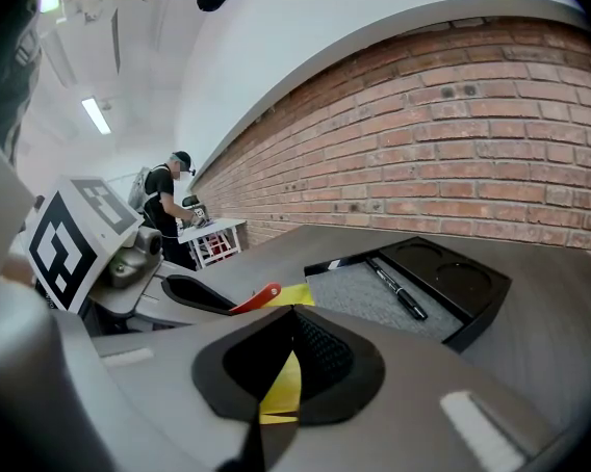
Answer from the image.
Q1. What's farther from the viewpoint: the person seen at (169, 202) or the surface at (232, 264)?
A1. person seen at (169, 202)

Q2. Which one is closer to the lens, the surface at (206, 320) or the surface at (299, 174), in this image?
A2. surface at (206, 320)

Q3. Which has the lower depth value, the surface at (168, 239) or the surface at (329, 148)?
A3. surface at (329, 148)

